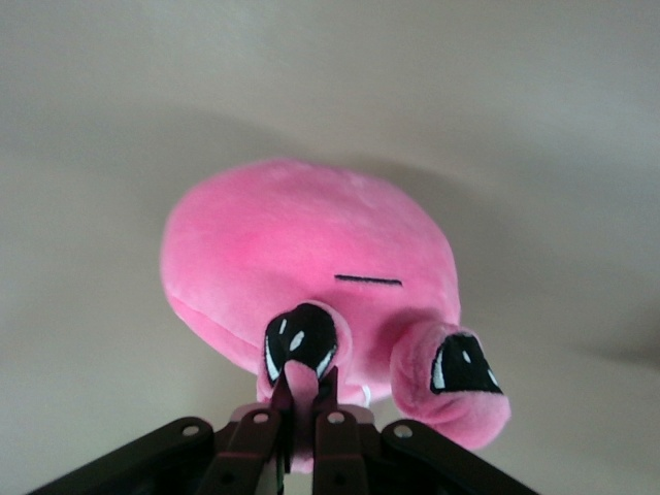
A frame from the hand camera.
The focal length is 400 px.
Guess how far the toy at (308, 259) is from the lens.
approx. 19.3 cm
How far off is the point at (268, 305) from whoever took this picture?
approx. 19.0 cm
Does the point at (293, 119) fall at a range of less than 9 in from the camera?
no
